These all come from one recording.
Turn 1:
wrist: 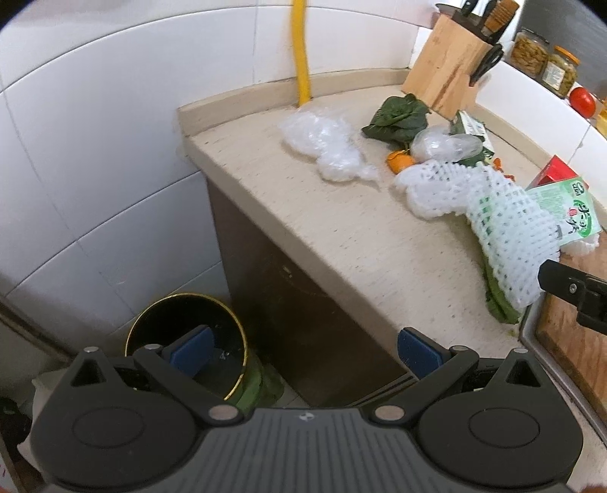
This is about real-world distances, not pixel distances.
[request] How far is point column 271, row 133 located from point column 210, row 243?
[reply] 27.3cm
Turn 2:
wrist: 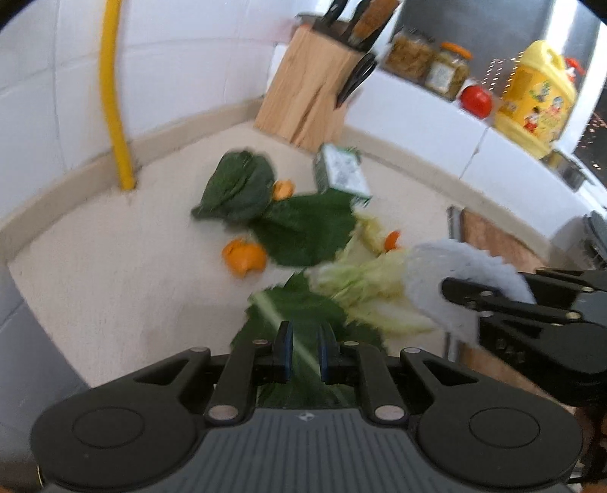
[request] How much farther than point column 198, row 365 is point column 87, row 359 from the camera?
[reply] 7.9cm
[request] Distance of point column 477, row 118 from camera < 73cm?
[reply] yes
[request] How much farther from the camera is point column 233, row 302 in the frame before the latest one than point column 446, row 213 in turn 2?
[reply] 28.7cm
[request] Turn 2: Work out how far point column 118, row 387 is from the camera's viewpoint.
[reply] 6.1cm
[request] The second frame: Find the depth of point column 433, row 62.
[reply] 40.6cm
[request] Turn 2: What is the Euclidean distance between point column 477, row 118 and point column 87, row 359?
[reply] 65.1cm
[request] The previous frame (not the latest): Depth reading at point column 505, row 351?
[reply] 19.6cm
